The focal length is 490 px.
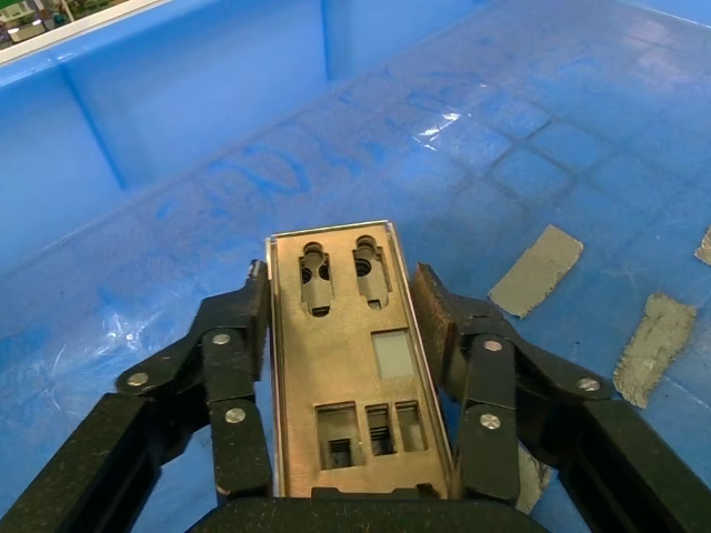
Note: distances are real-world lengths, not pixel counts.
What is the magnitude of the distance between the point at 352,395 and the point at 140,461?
6.4 cm

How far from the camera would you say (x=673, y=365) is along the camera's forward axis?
0.172 metres

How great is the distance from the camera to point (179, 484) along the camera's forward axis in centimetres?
14.8

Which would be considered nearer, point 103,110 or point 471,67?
point 103,110

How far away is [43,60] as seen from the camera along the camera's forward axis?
0.559 ft

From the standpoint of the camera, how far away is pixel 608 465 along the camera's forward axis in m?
0.095

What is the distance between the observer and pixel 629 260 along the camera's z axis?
20.1 centimetres

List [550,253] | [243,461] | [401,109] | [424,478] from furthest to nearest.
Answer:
[401,109]
[550,253]
[424,478]
[243,461]

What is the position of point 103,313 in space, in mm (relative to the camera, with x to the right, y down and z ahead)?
(-102, 19, 187)

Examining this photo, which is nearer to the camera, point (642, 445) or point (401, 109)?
point (642, 445)

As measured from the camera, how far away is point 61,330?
0.599 feet

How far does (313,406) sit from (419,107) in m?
0.187

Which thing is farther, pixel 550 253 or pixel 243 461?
pixel 550 253

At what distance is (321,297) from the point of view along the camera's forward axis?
0.164m

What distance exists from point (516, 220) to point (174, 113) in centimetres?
16.1

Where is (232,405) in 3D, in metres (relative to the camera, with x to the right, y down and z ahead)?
(-0.025, 0.028, 0.096)

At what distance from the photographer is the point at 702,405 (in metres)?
0.163

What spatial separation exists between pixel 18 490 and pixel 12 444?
0.017 metres

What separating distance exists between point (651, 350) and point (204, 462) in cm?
15.7

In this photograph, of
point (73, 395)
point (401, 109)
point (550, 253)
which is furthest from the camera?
point (401, 109)

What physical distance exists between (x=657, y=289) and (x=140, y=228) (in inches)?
8.51

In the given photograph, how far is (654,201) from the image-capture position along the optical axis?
0.221m

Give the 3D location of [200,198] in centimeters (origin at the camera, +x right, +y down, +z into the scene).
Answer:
(-7.4, -3.3, 22.6)
